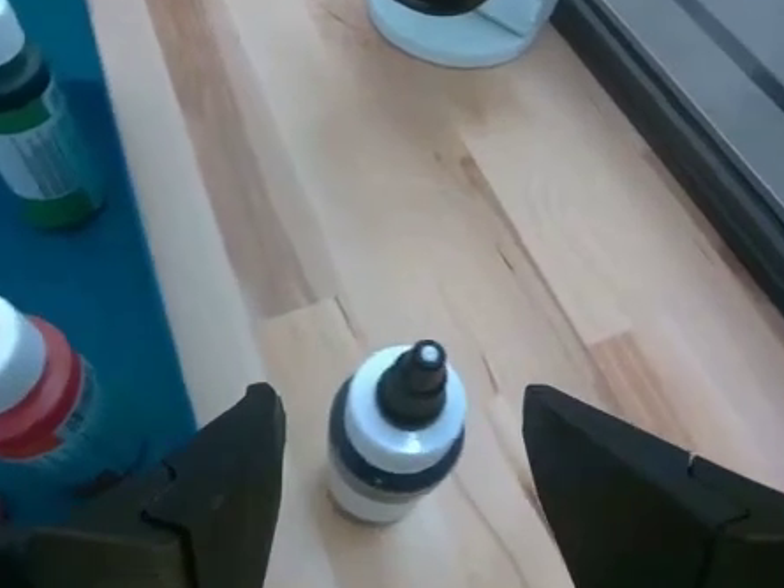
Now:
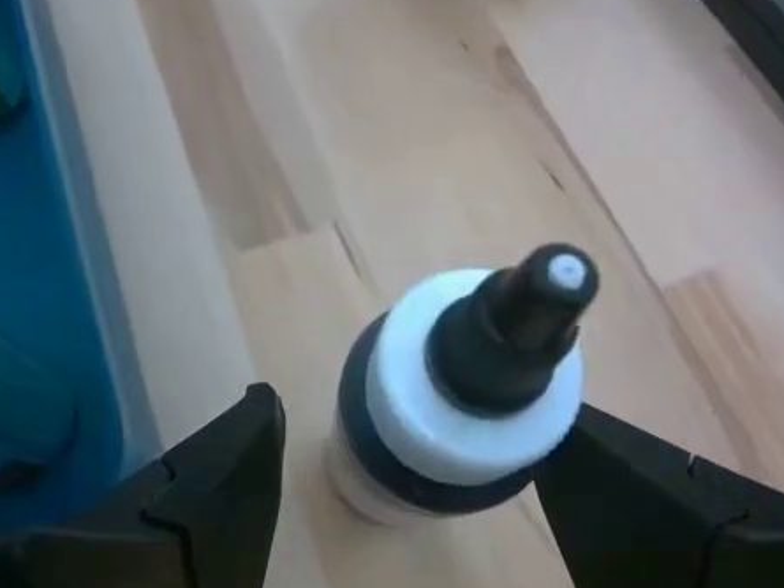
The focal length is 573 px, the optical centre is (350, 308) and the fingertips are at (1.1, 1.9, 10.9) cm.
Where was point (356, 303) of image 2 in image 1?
[352, 357]
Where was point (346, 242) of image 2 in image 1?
[344, 310]
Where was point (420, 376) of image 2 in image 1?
[372, 409]
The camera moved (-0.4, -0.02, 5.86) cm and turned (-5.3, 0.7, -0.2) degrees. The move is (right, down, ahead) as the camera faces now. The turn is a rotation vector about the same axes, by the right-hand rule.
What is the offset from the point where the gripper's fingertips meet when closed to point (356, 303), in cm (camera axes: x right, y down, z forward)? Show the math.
In image 1: (352, 357)
Lens distortion: small
With the camera's turn undone = (352, 357) rotated by (5.3, -0.7, 0.2) degrees = (345, 304)
Shift in x = 345 − 356 = -11 px
Pixels from centre = 345 − 350 = -5 px
Depth = (focal length × move right − pixels from centre × move ahead) / shift = (573 × (-0.4) − (-5) × 5.86) / (-11) = (-229.2 − (-29.3)) / (-11) = -199.9 / (-11) = 18.2 cm
Right of the camera = (x − centre x) × depth / focal length = (356 − 350) × 18.2 / 573 = 0.2 cm
Down from the camera = (y − centre y) × depth / focal length = (303 − 308) × 18.2 / 573 = -0.2 cm
Offset = (right, down, depth) − fingertips = (0.2, -0.2, 18.2) − (1.1, 1.9, 10.9) = (-0.9, -2.1, 7.3) cm
Between the fingers? no
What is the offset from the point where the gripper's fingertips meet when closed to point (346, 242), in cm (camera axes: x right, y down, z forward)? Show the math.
In image 1: (344, 310)
Lens distortion: small
With the camera's turn undone = (344, 310) rotated by (5.3, -0.7, 0.2) degrees = (337, 257)
Shift in y = 257 − 242 = 15 px
Pixels from centre = 257 − 308 = -51 px
Depth = (focal length × move down − pixels from centre × move ahead) / shift = (573 × (-0.02) − (-51) × 5.86) / 15 = (-11.46 − (-298.86)) / 15 = 287.4 / 15 = 19.2 cm
Right of the camera = (x − centre x) × depth / focal length = (346 − 350) × 19.2 / 573 = -0.1 cm
Down from the camera = (y − centre y) × depth / focal length = (242 − 308) × 19.2 / 573 = -2.2 cm
Offset = (right, down, depth) − fingertips = (-0.1, -2.2, 19.2) − (1.1, 1.9, 10.9) = (-1.2, -4.1, 8.3) cm
Between the fingers? no
